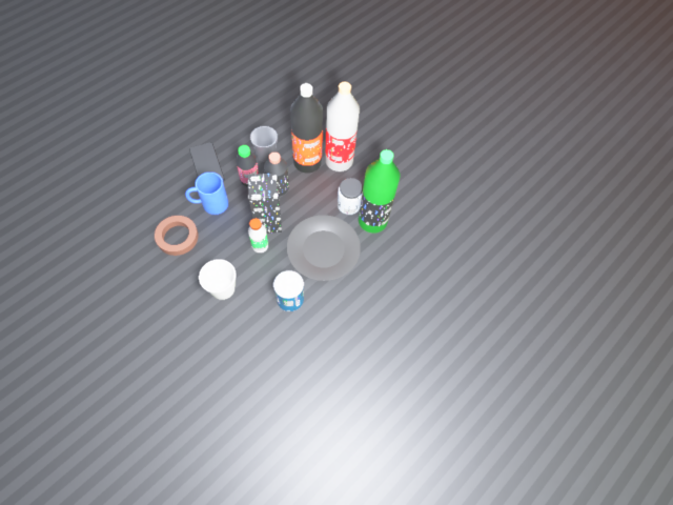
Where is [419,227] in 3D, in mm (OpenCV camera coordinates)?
(244, -73, 1471)

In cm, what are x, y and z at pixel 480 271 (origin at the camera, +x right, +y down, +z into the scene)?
(40.8, 5.5, 141.5)

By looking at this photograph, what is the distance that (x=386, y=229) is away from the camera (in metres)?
1.463

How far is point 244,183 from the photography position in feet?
4.913

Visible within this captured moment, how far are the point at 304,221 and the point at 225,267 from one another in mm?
269

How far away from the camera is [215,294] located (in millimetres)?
1283

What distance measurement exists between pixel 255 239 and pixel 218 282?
0.519ft

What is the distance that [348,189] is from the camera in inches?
55.25

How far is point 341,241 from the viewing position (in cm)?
143.5

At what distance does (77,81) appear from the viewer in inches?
65.48

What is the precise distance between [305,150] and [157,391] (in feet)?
2.491

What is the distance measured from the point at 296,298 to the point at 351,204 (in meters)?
0.336

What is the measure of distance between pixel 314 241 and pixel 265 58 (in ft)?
2.446

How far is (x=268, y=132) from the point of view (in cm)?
150.8

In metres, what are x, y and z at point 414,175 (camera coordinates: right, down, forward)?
(0.244, -0.241, 1.554)

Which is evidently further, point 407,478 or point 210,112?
point 210,112

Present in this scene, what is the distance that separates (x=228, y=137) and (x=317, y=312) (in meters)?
0.653

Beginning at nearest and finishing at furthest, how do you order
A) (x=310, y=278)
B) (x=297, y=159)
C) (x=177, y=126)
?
(x=310, y=278) → (x=297, y=159) → (x=177, y=126)

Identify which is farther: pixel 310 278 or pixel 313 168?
pixel 313 168

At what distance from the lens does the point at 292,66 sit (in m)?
1.735

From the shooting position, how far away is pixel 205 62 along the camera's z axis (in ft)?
5.663

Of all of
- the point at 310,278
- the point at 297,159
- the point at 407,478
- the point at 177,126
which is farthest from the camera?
the point at 177,126

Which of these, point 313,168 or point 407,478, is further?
point 313,168
